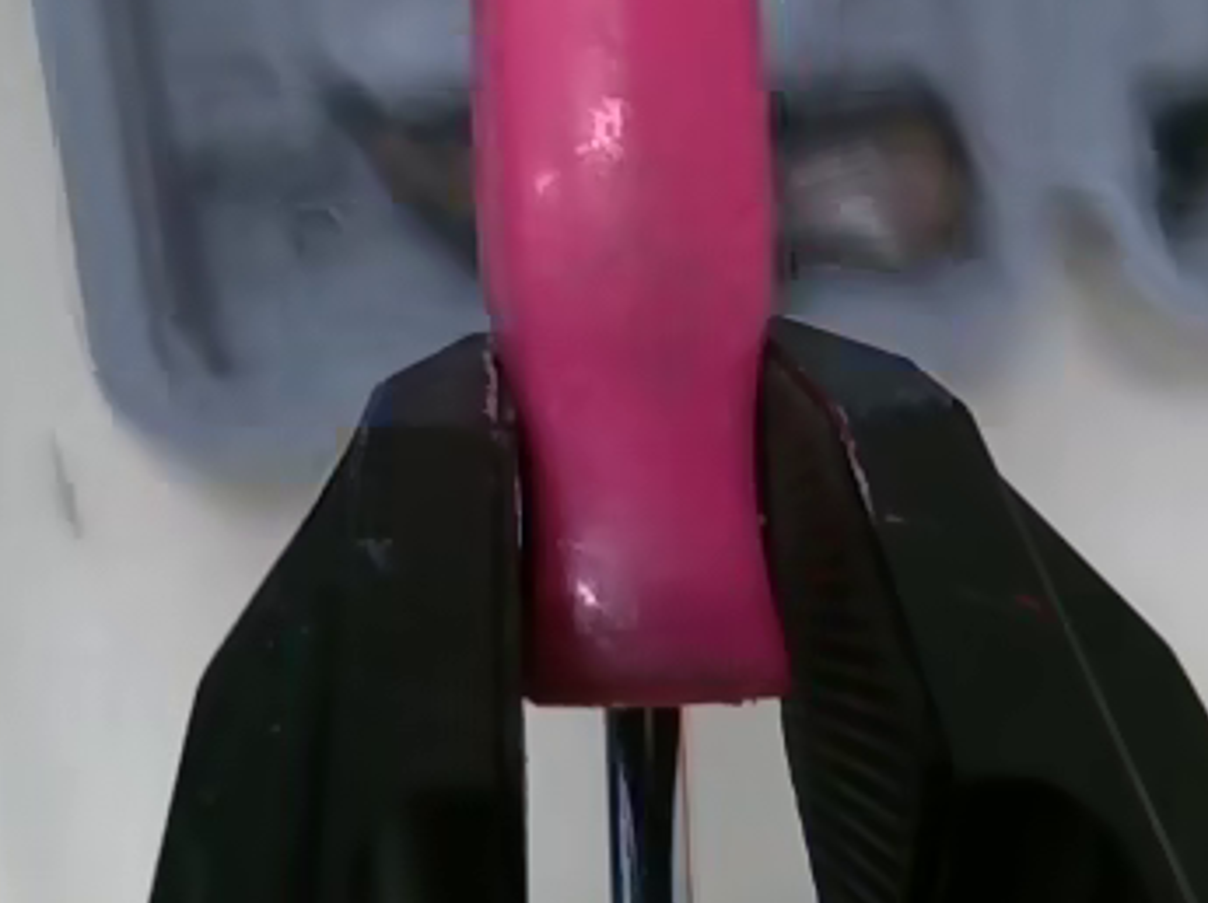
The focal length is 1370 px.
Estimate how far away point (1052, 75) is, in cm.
16.6
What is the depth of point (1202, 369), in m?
0.183
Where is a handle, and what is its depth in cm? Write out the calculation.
Pixel: (618, 15)
Edges: (478, 108), (764, 98)
Span in pixels = √((764 - 478)² + (108 - 98)²) = 286 px
Actual span ≈ 2.0 cm
Depth = focal length × actual span / span in pixels = 1370 × 2.0 / 286 = 9.6 cm
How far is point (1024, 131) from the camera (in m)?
0.166
